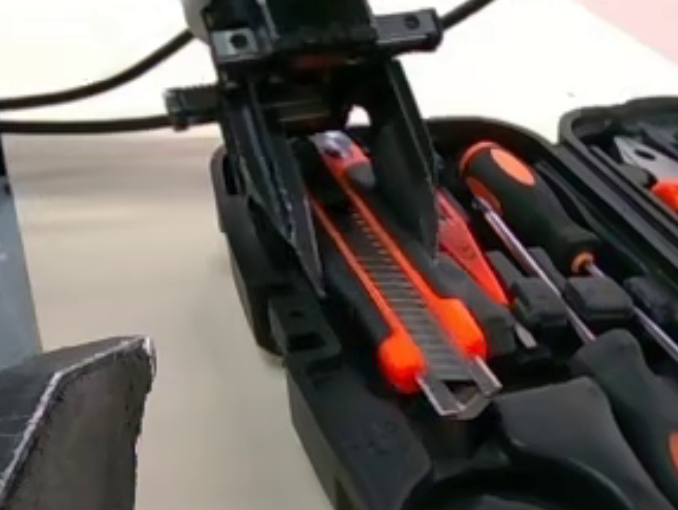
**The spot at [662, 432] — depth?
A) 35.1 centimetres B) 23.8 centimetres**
B

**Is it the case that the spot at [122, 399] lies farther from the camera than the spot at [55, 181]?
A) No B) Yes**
A

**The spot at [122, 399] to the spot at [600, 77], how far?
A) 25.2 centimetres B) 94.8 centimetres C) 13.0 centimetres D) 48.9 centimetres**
D

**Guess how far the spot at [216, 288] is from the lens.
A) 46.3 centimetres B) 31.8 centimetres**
B

